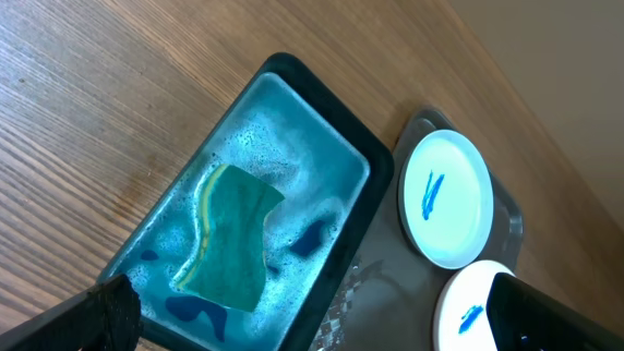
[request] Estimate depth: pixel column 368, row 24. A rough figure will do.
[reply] ~18 in
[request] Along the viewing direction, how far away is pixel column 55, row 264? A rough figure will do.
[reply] ~10 in
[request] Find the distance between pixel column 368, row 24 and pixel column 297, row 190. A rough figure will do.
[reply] ~9 in
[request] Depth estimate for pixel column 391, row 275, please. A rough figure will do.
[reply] ~17 in
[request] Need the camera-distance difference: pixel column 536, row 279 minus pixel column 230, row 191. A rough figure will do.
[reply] ~11 in
